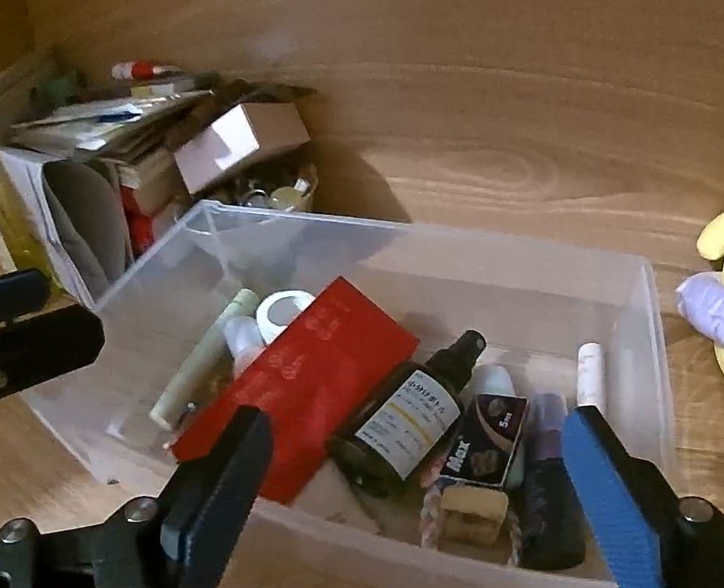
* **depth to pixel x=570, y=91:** 25.9 cm
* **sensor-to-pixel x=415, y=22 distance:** 27.1 cm
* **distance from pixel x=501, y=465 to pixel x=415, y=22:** 26.5 cm
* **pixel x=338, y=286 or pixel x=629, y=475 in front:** Pixel x=629, y=475
